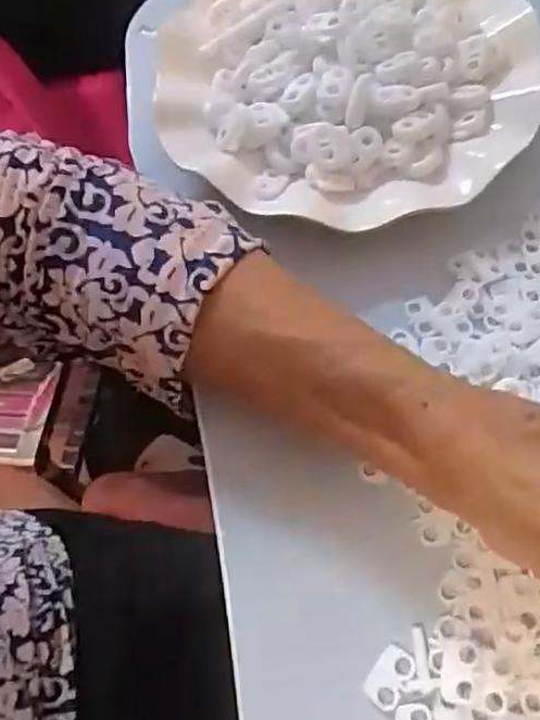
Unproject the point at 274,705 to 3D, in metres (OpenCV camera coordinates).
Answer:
(0.002, 0.111, 0.240)

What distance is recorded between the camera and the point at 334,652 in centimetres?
24.3

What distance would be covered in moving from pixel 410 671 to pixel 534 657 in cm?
4.0

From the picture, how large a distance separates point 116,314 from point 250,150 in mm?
110

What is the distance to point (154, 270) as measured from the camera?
0.809 feet

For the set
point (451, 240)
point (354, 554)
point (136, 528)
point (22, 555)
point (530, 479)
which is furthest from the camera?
point (136, 528)

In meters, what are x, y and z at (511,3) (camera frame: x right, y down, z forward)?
(0.121, -0.180, 0.323)

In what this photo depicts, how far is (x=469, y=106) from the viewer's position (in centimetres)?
30.9

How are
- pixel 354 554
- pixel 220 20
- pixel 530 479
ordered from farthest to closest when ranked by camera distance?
pixel 220 20 → pixel 354 554 → pixel 530 479

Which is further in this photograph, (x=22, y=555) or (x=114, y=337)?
(x=22, y=555)

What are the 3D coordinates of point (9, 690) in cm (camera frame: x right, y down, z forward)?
(-11.8, 14.9, 35.0)

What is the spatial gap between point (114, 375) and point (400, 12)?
0.931m

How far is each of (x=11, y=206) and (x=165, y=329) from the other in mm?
77

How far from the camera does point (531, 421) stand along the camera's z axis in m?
0.185

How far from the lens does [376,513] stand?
0.259 meters

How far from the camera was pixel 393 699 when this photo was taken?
0.236 metres

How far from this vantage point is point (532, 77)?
0.307 metres

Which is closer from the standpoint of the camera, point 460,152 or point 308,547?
point 308,547

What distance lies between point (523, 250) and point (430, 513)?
0.121m

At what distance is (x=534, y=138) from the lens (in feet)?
0.957

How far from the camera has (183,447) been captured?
106.4cm

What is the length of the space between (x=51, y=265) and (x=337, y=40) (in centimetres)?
17.6
